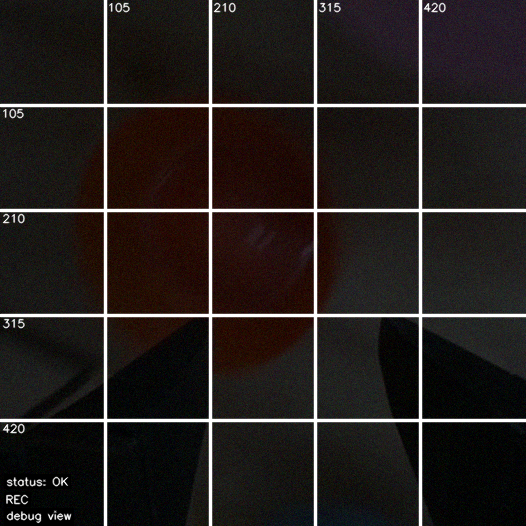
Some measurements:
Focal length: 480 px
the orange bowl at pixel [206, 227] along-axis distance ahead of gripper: 14.5cm.
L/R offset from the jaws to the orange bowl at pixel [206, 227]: Left: 4.0cm.
